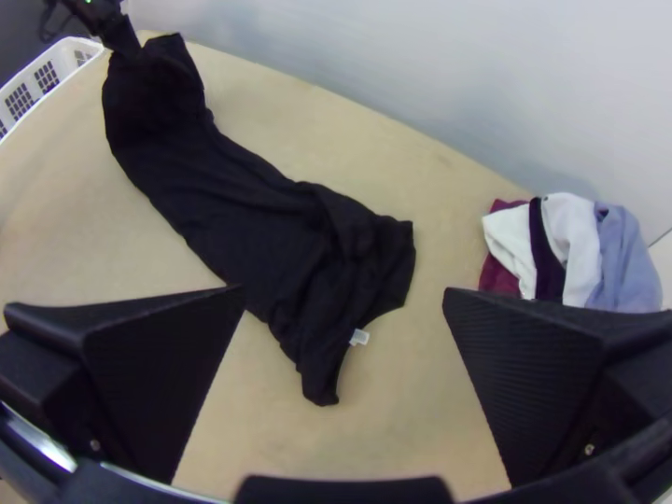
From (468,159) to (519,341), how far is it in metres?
0.54

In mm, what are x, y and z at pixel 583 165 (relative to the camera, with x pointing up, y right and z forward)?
(166, 526, 512)

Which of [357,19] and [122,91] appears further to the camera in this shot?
[357,19]

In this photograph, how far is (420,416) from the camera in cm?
34.4

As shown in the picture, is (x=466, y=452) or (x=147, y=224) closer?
(x=466, y=452)

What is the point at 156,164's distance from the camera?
1.443 feet

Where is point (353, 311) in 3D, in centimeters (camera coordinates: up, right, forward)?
(-7.1, 2.0, 37.7)

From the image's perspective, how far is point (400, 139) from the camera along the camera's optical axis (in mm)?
531

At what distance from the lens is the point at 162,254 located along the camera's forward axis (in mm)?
390

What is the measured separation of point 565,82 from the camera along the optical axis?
409 mm

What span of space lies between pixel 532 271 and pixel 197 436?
0.47m

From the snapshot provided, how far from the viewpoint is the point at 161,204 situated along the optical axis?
16.23 inches

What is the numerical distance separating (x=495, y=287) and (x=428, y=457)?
243 millimetres

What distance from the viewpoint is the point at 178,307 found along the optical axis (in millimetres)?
70

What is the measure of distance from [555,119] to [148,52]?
72.3cm

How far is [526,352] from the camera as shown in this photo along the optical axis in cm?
6.2

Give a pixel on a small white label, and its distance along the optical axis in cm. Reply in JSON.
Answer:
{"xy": [360, 337], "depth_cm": 38.0}
